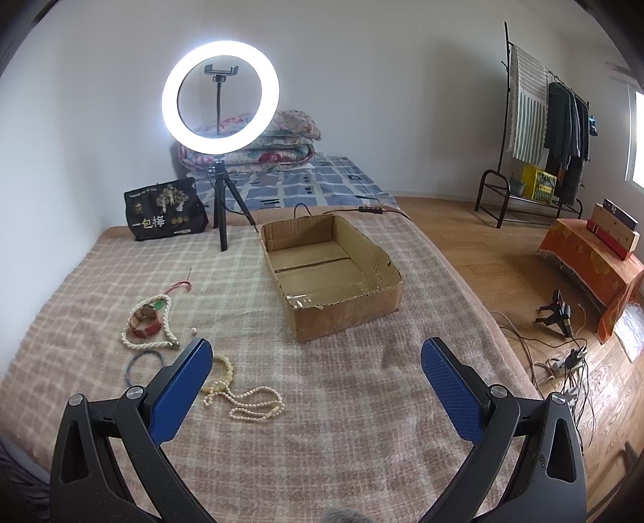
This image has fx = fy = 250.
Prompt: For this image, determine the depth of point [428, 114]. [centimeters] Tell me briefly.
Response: The range from the camera to point [428, 114] is 146.1 centimeters.

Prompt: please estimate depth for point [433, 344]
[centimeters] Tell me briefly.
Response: The depth of point [433, 344] is 9.6 centimeters.

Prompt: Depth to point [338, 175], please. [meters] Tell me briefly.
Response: Seen from the camera, point [338, 175] lies at a depth of 1.165 meters.

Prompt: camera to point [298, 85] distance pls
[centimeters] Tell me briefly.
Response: The range from the camera to point [298, 85] is 134.3 centimeters.

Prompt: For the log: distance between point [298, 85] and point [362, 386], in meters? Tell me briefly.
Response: The vector from point [298, 85] to point [362, 386] has a length of 1.751 meters.

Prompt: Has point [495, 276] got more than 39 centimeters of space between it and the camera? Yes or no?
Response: Yes

